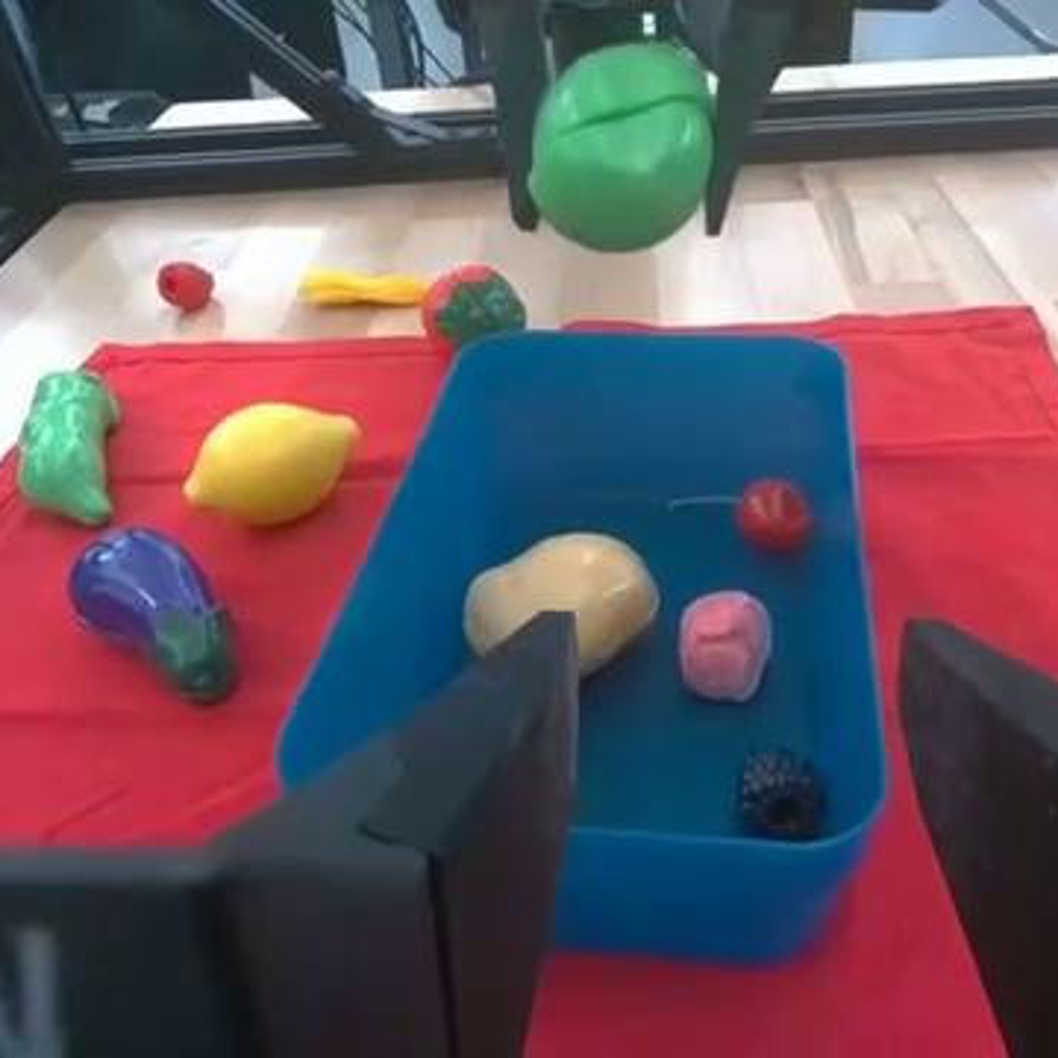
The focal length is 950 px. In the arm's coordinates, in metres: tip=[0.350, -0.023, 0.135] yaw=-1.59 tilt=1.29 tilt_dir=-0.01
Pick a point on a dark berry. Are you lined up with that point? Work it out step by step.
Dark berry: pixel (777, 789)
Where the gripper would land if lowered vertically: below the picture
Gap right in the picture ≈ 0.018 m
Gap up in the picture ≈ 0.076 m
Picture right, in the arm's axes = (cos(yaw), sin(yaw)) = (cos(-1.59), sin(-1.59)) = (-0.019, -1.000)
Picture up, in the arm's axes = (-sin(yaw), cos(yaw)) = (1.000, -0.019)
Move = gap right · picture right + gap up · picture up = 0.018 · (-0.019, -1.000) + 0.076 · (1.000, -0.019) = (0.076, -0.019) m
New position = tip + move = (0.350, -0.023) + (0.076, -0.019) = (0.426, -0.042) m
Distance to move = √(0.076² + (-0.019)²) = 0.078 m
Lined up (within 0.02 m)? 0.078 ≥ 0.02, so no
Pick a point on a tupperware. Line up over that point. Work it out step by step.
Tupperware: pixel (592, 442)
Where the gripper would land if lowered vertically: below the picture
Gap right in the picture ≈ -0.034 m
Gap up in the picture ≈ 0.215 m
Picture right, in the arm's axes = (cos(yaw), sin(yaw)) = (cos(-1.59), sin(-1.59)) = (-0.019, -1.000)
Picture up, in the arm's axes = (-sin(yaw), cos(yaw)) = (1.000, -0.019)
Move = gap right · picture right + gap up · picture up = -0.034 · (-0.019, -1.000) + 0.215 · (1.000, -0.019) = (0.216, 0.030) m
New position = tip + move = (0.350, -0.023) + (0.216, 0.030) = (0.566, 0.007) m
Distance to move = √(0.216² + 0.030²) = 0.218 m
Lined up before the move (within 0.02 m)? 0.218 ≥ 0.02, so no
